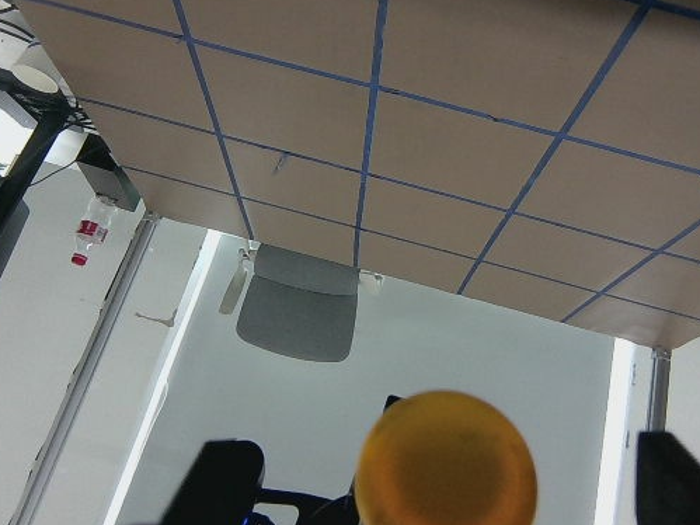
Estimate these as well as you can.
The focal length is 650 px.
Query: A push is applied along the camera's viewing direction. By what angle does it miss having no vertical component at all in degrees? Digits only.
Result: 18
